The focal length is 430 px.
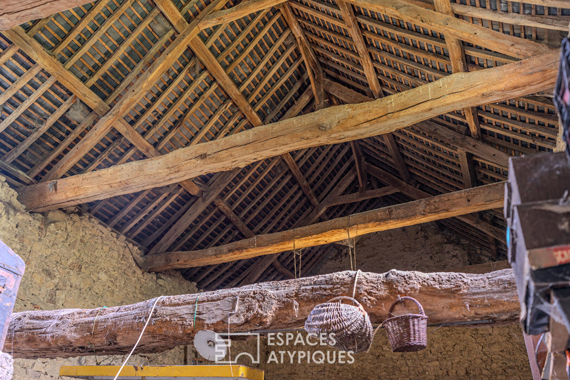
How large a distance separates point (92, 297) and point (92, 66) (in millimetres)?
2726

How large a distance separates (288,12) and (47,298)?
409 centimetres

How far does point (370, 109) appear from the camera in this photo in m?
3.09

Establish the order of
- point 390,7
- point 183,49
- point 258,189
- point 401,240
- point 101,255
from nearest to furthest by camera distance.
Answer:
point 390,7 → point 183,49 → point 101,255 → point 258,189 → point 401,240

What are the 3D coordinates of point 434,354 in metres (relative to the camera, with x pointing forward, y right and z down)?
(6.96, 2.40, 2.65)

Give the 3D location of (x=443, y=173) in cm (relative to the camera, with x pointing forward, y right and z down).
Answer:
(572, 210, -22)

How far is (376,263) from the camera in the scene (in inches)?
326

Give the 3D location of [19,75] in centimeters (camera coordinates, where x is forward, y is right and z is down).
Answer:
(390, -239, -104)

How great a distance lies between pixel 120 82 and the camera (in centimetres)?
445

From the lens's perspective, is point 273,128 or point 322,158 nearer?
point 273,128

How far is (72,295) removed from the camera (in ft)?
16.2

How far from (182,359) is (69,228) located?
262 cm

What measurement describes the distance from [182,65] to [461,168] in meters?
3.39

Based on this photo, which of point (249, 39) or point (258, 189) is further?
point (258, 189)

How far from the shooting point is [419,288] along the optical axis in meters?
2.30

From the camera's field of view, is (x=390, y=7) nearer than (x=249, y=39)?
Yes

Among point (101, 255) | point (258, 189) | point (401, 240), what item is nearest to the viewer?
point (101, 255)

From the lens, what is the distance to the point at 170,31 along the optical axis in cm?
431

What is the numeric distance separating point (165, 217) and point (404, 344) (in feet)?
14.6

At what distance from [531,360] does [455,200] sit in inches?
93.4

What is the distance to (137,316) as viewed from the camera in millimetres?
2840

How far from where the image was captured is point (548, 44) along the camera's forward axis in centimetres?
295

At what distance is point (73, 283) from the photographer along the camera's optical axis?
196 inches
